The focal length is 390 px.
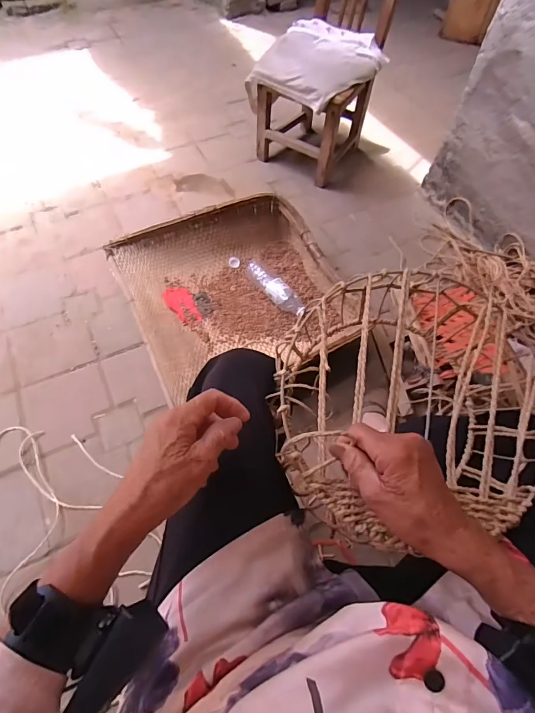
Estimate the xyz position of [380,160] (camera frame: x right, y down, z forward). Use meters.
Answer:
(0.450, -0.798, 1.610)

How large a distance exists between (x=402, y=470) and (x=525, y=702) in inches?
5.77

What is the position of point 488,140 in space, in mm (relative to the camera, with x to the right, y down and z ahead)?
(666, -654, 1214)

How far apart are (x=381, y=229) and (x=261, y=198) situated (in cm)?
41.9

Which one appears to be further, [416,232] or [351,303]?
[416,232]

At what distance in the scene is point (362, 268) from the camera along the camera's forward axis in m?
1.335

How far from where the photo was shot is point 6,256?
123.3 cm

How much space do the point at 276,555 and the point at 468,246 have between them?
1.340 metres

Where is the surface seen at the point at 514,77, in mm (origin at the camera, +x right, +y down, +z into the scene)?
(662, -753, 1083)

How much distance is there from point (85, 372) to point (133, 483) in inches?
31.87

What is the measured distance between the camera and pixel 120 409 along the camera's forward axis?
0.920 meters

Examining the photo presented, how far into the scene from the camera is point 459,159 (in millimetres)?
1331

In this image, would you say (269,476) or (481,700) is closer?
(481,700)

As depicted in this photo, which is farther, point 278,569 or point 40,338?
point 40,338

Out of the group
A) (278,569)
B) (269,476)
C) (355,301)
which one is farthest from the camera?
(355,301)

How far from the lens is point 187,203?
1.399m

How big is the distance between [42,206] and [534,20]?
1.523 metres

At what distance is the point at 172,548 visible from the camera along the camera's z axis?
391 mm

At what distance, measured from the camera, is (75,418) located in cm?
90.2

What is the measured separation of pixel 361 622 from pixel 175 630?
0.521 ft

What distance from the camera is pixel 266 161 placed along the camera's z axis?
5.121 feet

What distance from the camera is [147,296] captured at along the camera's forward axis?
3.559 feet

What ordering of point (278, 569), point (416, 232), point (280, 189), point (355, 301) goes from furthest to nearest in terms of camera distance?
point (280, 189) → point (416, 232) → point (355, 301) → point (278, 569)
